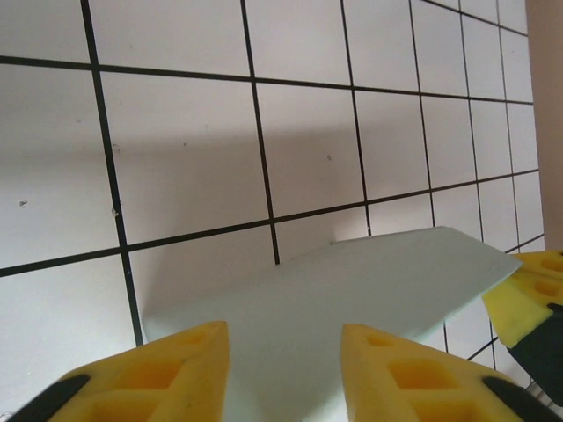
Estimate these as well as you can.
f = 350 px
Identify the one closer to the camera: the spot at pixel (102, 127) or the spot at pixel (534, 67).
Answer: The spot at pixel (102, 127)
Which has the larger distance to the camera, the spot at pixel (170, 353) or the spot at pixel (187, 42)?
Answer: The spot at pixel (187, 42)
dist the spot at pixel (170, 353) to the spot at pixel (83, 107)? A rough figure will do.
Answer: About 6 inches
